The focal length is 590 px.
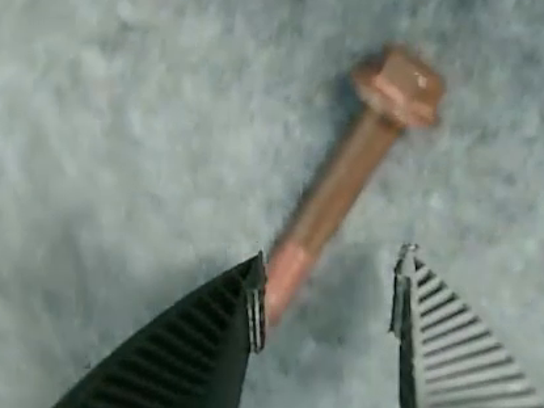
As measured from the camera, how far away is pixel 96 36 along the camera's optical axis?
0.444ft

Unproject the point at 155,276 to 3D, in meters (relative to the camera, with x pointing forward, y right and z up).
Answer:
(0.160, -0.031, -0.019)

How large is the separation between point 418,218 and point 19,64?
0.10 metres

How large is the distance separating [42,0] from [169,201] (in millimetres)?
54

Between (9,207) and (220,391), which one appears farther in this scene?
(9,207)

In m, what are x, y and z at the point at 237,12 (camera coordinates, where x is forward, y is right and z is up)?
(0.127, -0.007, 0.041)

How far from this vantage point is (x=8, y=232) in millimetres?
164

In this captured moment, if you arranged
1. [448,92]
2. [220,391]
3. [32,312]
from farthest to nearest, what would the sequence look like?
1. [32,312]
2. [448,92]
3. [220,391]

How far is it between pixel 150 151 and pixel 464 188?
75 mm

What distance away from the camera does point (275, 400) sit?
0.17 m

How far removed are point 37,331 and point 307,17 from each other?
0.390 feet

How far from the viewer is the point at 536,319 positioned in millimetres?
143

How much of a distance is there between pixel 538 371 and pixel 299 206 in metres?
0.07

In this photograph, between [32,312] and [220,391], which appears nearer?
[220,391]

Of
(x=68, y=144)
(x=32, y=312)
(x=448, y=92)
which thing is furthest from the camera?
(x=32, y=312)

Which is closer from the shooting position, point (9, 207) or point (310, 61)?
point (310, 61)

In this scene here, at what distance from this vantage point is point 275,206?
144 mm

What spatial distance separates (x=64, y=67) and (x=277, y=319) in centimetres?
8.1

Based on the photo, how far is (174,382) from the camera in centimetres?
9.4

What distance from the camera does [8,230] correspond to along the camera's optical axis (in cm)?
16.3

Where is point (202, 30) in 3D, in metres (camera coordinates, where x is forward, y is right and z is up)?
(0.130, -0.015, 0.038)

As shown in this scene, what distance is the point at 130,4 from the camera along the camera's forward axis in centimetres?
13.1

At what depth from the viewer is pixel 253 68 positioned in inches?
5.17
